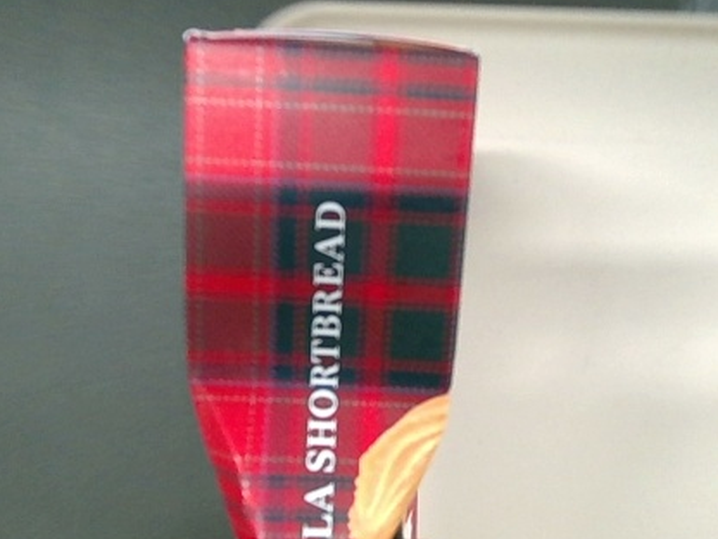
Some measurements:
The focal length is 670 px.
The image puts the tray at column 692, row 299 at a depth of 29.6 centimetres.
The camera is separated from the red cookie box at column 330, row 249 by 9.2 centimetres.
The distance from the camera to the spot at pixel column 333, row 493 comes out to 9.6 centimetres.
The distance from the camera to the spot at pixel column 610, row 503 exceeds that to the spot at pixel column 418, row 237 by 21.5 centimetres.
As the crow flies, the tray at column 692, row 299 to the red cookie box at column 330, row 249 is 25.7 centimetres.
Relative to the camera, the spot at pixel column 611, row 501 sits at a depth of 30.7 centimetres.
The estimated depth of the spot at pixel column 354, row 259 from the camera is 9.3 centimetres.
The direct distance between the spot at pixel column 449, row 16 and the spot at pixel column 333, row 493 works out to 23.0 centimetres.
